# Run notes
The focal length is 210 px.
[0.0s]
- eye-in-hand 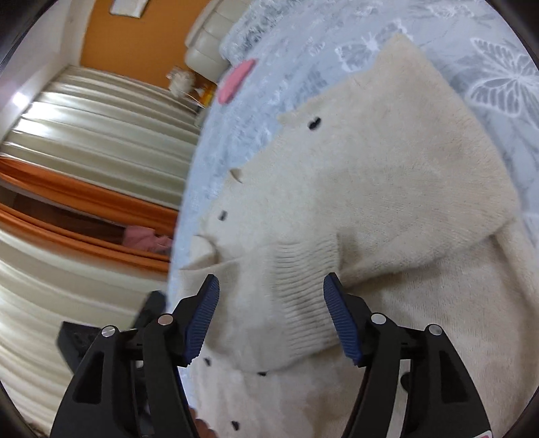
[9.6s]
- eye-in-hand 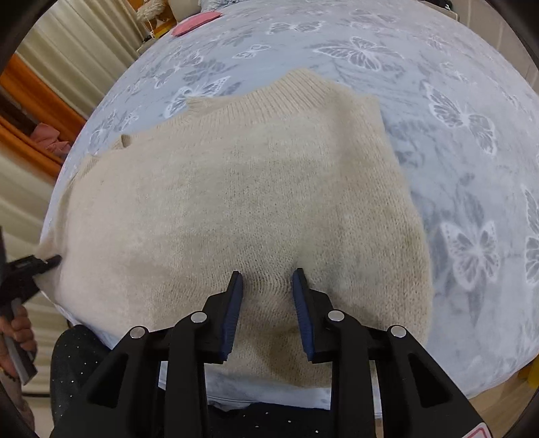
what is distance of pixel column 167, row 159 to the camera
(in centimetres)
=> 18.6 cm
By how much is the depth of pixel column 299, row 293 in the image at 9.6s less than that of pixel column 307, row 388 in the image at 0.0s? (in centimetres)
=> 3.8 cm
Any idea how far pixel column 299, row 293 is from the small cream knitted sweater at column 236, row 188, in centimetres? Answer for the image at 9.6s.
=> 8.7 cm
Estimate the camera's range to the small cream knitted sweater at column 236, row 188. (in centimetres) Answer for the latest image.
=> 14.6 cm
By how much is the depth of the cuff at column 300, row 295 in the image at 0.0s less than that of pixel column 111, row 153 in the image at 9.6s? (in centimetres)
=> 9.1 cm
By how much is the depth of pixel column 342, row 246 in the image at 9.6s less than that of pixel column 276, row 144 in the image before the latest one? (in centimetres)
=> 18.4 cm
